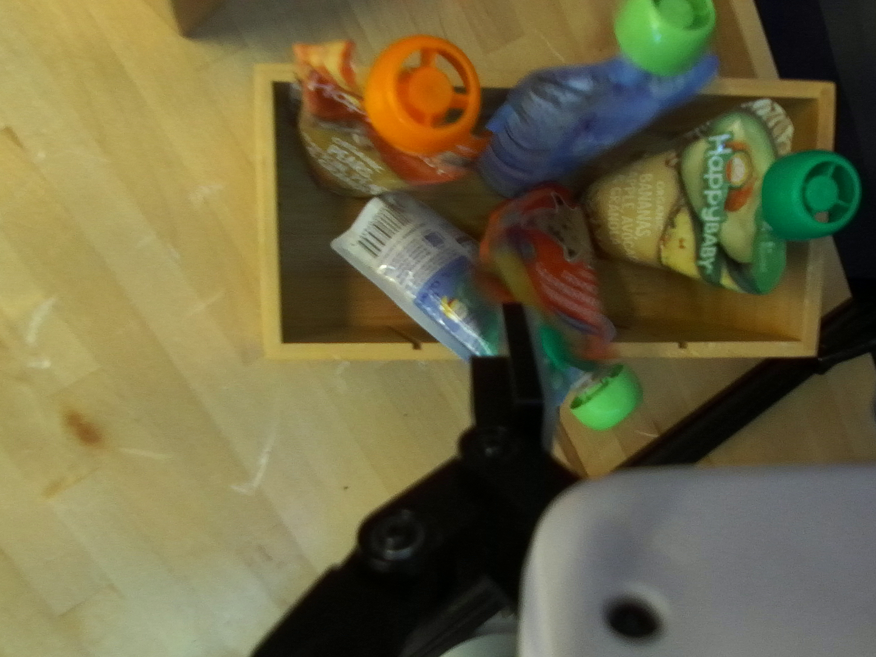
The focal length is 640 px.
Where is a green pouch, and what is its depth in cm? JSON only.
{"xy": [681, 219], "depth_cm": 28.5}
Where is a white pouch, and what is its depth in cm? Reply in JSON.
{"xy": [412, 262], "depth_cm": 28.9}
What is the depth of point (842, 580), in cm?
6.6
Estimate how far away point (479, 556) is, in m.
0.103
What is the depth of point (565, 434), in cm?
40.0
